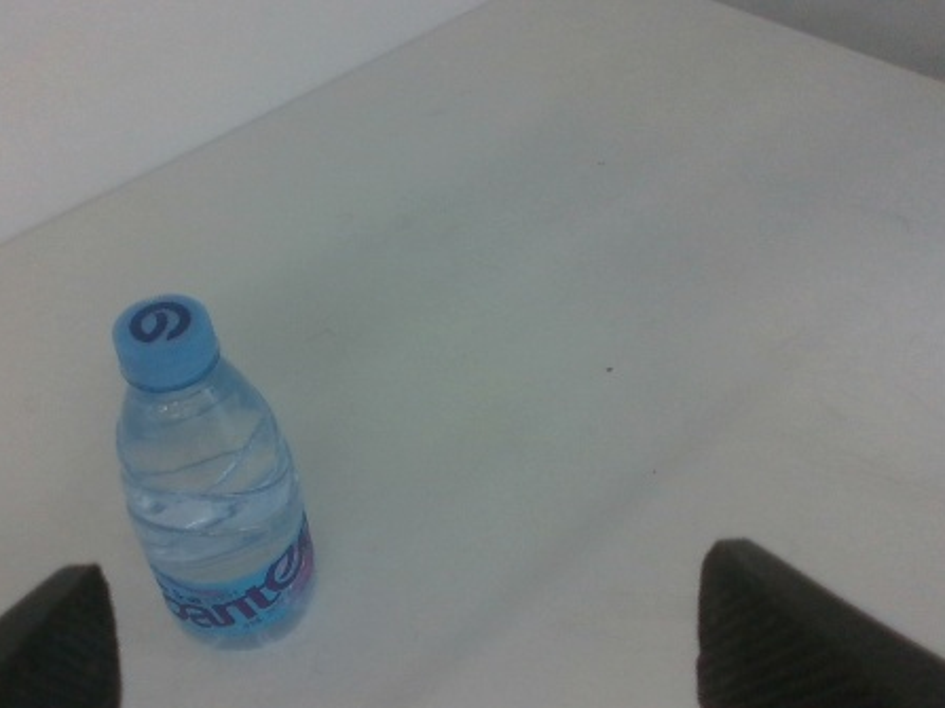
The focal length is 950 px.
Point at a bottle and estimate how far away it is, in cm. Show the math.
Position in the image: (206, 459)
Endpoints: (126, 498), (287, 444)
Apparent size = √((287 − 126)² + (498 − 444)²) = 170 px
Real size ≈ 5.7 cm
Depth = focal length × real size / apparent size = 950 × 5.7 / 170 = 31.9 cm
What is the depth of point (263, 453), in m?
0.328
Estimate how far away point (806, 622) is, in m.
0.093
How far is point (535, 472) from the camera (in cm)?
44.6
